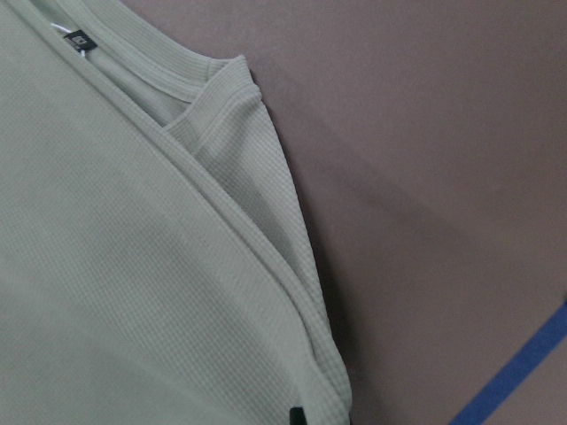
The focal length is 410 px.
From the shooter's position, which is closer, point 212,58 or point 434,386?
point 434,386

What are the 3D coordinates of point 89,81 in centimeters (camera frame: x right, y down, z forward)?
(-9.9, -6.6, 20.8)

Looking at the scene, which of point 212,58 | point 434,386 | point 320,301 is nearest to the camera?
point 320,301

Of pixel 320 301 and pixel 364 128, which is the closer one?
pixel 320 301

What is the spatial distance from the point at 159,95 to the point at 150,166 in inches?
1.59

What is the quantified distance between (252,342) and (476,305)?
10.2cm

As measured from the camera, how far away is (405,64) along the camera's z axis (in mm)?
197

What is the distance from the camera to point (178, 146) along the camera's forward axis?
0.19 metres

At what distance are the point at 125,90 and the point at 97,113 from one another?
0.068 feet

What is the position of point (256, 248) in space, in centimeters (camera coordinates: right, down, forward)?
(-1.2, 1.6, 17.6)

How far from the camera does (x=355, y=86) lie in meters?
0.20

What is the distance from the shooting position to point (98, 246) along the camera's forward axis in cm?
20.8

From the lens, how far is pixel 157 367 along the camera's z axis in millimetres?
190

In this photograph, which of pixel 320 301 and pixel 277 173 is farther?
pixel 277 173

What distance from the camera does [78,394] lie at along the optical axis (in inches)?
8.33

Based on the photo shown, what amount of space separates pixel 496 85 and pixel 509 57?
1.4cm

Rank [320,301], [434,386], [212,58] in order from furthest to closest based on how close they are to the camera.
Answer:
1. [212,58]
2. [434,386]
3. [320,301]

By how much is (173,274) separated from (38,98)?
0.395 ft

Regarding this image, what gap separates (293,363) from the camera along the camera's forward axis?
0.16 meters

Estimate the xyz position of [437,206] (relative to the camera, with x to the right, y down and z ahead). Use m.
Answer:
(0.071, -0.002, 0.191)

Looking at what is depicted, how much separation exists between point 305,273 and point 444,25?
5.33 inches

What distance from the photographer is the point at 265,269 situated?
170 mm

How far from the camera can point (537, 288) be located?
0.18 meters
